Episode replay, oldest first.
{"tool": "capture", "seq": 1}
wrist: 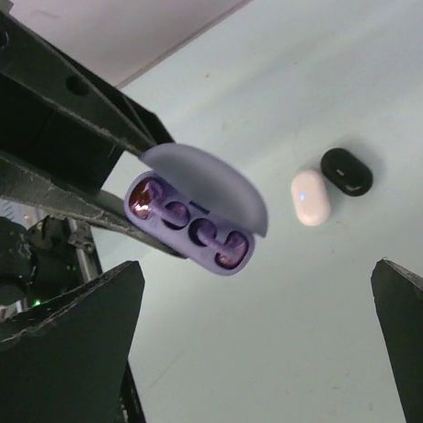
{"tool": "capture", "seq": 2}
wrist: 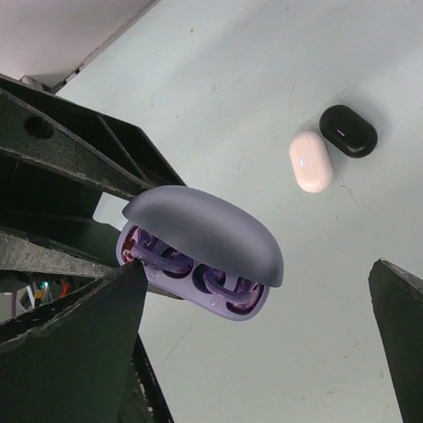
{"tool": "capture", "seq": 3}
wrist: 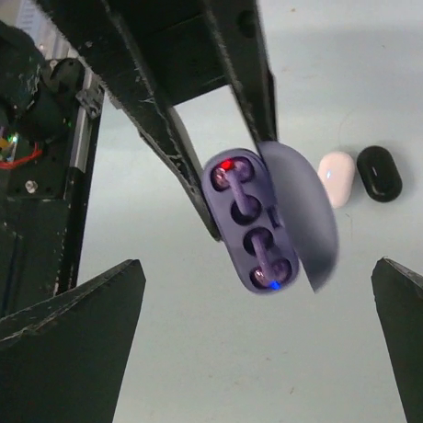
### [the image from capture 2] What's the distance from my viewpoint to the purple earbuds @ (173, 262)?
about 15.3 cm

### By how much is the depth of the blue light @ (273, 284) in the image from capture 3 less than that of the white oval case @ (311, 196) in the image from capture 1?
27.6 cm

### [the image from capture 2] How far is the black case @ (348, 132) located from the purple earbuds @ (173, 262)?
about 30.1 cm

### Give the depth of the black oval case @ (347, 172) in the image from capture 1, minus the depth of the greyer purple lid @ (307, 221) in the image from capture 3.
29.3 cm

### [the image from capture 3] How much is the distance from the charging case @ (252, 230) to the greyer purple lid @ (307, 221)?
about 2.6 cm

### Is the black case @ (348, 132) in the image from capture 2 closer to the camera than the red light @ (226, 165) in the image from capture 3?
nope

